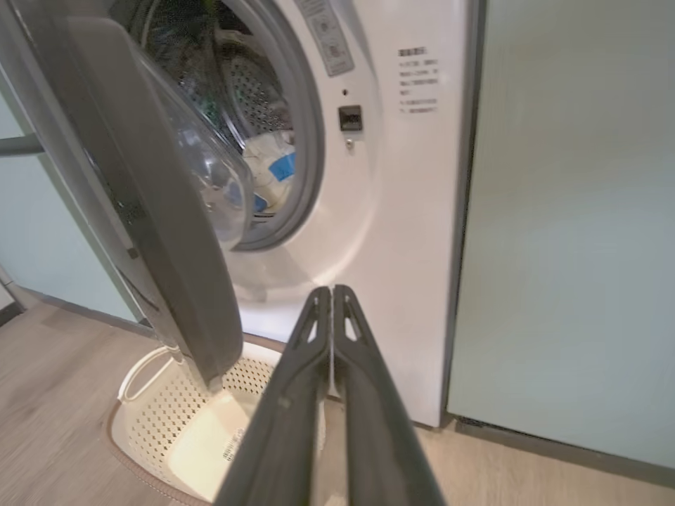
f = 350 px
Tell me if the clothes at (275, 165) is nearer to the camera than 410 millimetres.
Nope
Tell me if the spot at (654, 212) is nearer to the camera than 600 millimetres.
Yep
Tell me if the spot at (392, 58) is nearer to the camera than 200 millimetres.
Nope
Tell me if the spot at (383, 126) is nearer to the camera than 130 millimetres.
Nope
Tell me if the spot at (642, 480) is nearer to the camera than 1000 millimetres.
Yep
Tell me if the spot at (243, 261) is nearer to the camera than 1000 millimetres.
Yep
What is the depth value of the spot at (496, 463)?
Approximately 487 millimetres
